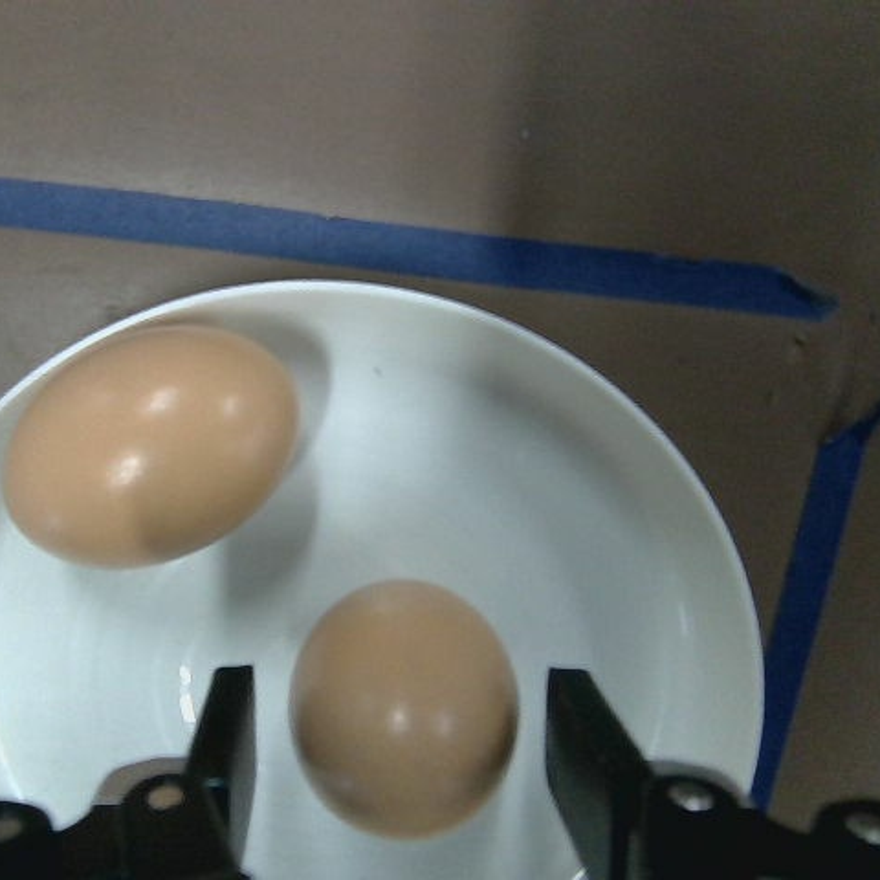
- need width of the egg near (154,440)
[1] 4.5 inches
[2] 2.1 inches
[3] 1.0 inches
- [2] 2.1 inches
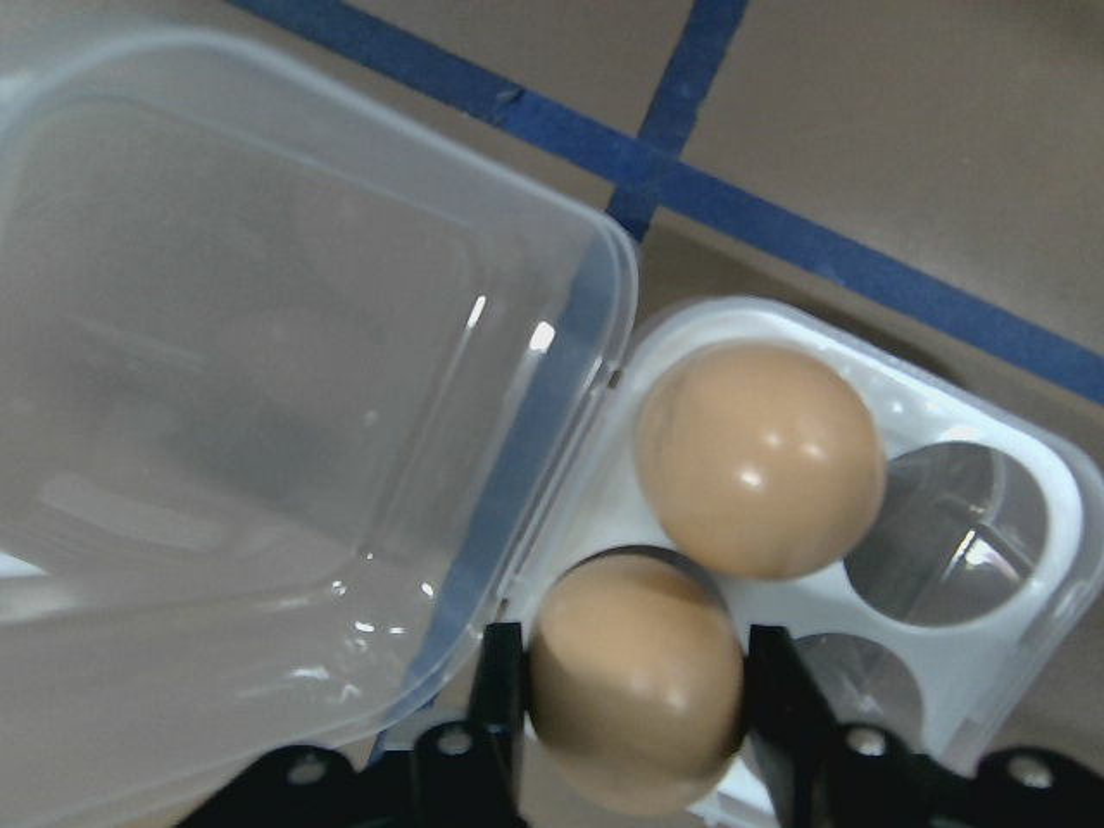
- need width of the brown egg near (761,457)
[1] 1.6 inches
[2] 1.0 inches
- [1] 1.6 inches
